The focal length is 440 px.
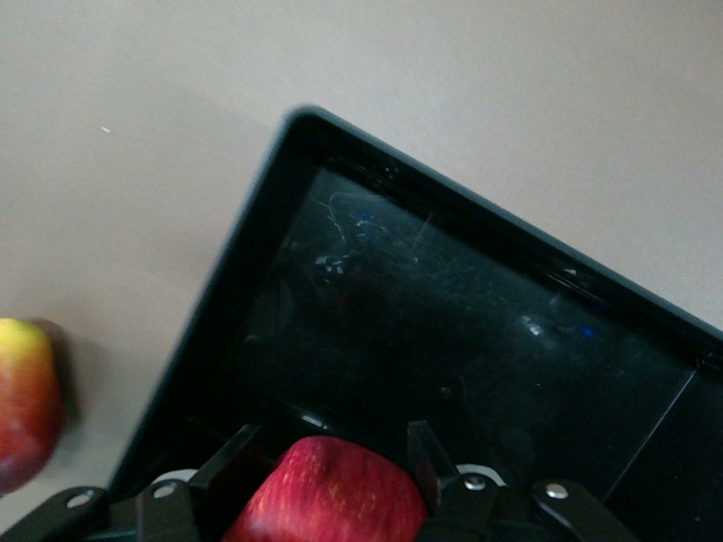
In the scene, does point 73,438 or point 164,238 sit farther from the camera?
point 73,438

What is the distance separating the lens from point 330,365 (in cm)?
30.9

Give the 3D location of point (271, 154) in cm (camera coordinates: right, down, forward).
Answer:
(-4.4, -5.8, 20.8)

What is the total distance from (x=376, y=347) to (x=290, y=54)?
19.9 cm

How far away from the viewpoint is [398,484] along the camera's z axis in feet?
0.450

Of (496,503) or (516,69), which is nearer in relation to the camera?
(496,503)

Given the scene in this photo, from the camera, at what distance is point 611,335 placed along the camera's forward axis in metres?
0.299

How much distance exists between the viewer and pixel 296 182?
0.259 meters

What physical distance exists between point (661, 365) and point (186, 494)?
12.46 inches

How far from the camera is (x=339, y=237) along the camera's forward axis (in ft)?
0.956

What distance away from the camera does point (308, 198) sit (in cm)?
28.6

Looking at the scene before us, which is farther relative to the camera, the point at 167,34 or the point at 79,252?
the point at 79,252

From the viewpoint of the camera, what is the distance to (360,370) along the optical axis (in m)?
0.309

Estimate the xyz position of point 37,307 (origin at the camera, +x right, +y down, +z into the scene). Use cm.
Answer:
(-23.5, 2.3, 31.2)

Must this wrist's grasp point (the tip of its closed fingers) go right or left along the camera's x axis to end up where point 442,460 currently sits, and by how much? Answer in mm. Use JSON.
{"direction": "right", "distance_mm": 32}

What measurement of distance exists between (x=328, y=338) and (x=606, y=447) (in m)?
0.217

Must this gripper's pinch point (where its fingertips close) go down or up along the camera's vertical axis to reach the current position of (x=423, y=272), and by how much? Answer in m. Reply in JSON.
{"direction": "up", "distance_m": 0.064}

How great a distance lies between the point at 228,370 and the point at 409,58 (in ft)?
0.793

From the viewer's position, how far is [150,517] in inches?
3.82

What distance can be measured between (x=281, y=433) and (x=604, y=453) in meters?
0.236

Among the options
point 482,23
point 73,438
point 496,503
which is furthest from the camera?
point 73,438

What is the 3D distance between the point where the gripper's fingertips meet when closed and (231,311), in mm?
132

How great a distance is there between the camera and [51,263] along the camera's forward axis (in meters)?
0.305

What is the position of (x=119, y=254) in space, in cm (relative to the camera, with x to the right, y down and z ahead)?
(-17.1, -1.5, 30.2)

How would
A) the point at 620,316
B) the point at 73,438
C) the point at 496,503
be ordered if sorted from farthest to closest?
the point at 73,438
the point at 620,316
the point at 496,503

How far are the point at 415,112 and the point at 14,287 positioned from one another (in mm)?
305

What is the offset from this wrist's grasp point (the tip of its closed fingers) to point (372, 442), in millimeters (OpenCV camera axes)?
(16, 59, 155)
